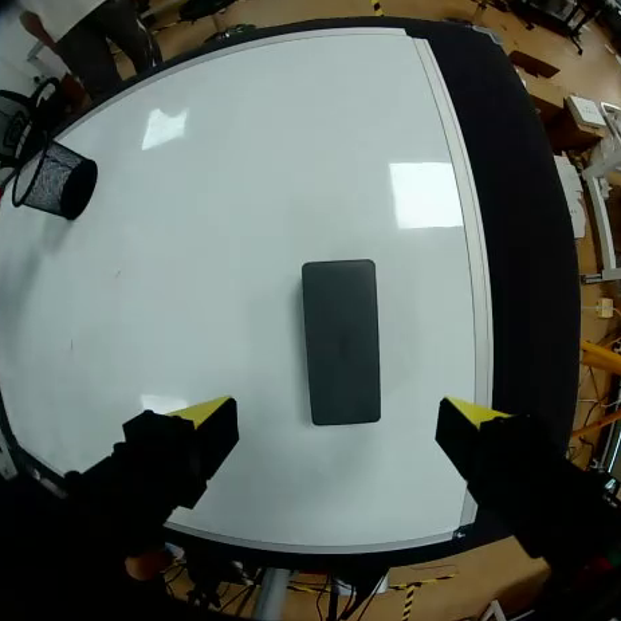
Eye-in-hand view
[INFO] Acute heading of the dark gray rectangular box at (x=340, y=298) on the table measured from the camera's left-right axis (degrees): 87°
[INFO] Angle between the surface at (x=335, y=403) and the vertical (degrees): 89°
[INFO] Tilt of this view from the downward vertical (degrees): 7°
